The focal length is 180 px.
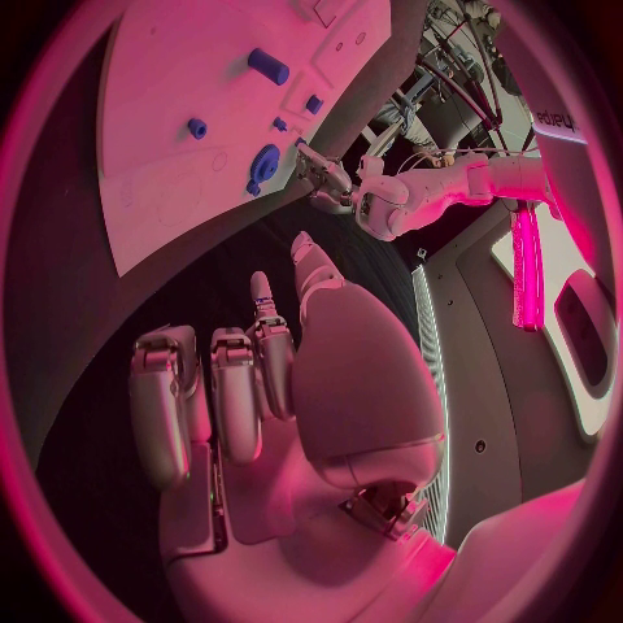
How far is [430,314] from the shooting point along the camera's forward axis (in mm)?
1813

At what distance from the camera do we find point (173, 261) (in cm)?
23.5

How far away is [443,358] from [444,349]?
0.300ft

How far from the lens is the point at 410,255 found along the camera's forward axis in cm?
256.1

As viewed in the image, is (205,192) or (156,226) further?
(205,192)

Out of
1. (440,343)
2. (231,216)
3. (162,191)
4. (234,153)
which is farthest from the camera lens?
(440,343)

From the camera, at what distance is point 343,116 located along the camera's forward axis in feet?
1.113

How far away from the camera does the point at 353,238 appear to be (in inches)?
63.00

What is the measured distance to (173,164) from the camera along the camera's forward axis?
11.8 cm

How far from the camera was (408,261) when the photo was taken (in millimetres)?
2606

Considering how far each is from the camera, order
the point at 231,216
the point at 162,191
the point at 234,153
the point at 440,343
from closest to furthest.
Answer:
the point at 162,191 → the point at 234,153 → the point at 231,216 → the point at 440,343

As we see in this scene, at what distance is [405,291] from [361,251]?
91.6cm

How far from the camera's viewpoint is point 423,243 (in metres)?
2.440

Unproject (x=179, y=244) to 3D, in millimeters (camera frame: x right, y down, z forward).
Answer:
(-201, -84, 227)

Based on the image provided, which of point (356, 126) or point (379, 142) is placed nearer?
point (356, 126)

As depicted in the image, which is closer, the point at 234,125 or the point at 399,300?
the point at 234,125

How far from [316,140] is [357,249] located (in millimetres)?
1290

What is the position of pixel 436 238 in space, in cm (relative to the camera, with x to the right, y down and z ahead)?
(216.1, -97.2, 234.1)

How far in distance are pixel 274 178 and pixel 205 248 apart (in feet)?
0.613

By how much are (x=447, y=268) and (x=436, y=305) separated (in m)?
0.640

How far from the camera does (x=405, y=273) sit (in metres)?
2.377

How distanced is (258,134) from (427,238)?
3112mm

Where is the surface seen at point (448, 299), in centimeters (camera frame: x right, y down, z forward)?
(169.5, -11.4, 168.8)
